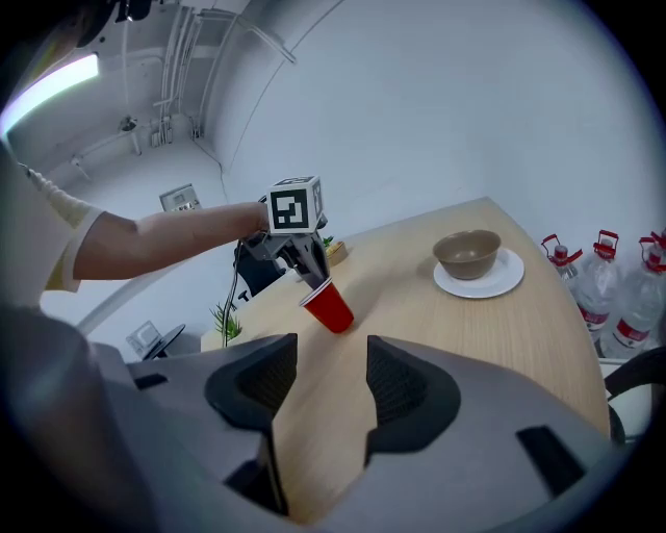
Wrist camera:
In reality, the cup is 0.054 metres wide.
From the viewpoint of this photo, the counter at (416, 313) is 0.218 metres away.
